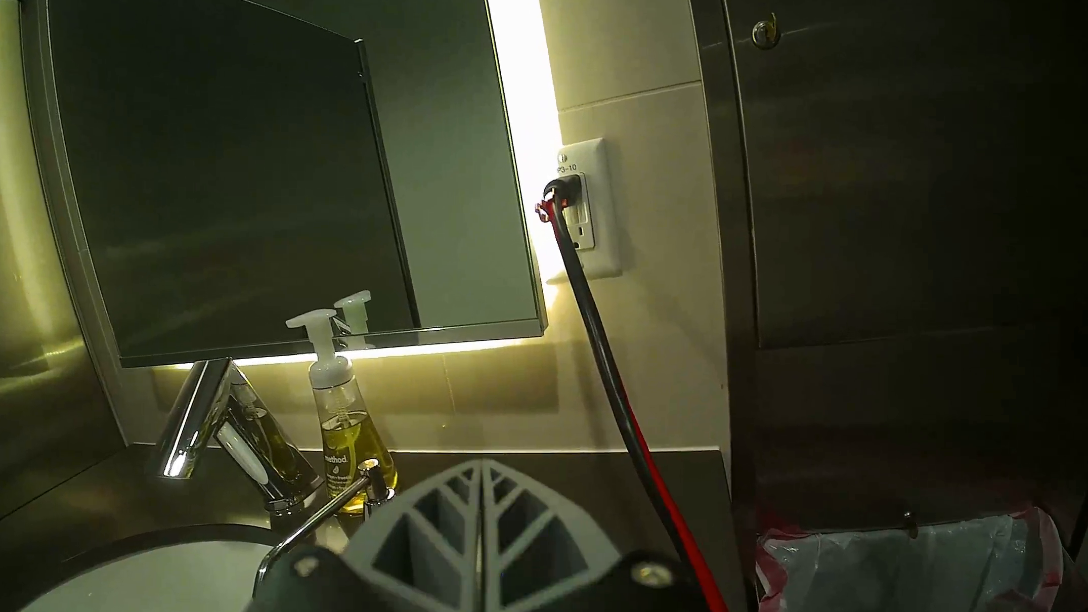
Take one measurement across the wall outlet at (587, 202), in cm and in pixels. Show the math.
True span ≈ 12.0 cm
Edges: (580, 142), (596, 277)
Span in pixels = sqrt((596 - 580)^2 + (277 - 142)^2) = 136 px
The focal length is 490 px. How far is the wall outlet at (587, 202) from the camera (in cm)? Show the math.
Depth = focal length * true span / span in pixels = 490 * 12.0 / 136 = 43.2 cm
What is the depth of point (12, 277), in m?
0.626
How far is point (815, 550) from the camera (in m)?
0.524
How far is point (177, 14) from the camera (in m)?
0.453
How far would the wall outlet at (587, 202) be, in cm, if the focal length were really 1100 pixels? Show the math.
Depth = focal length * true span / span in pixels = 1100 * 12.0 / 136 = 97.1 cm
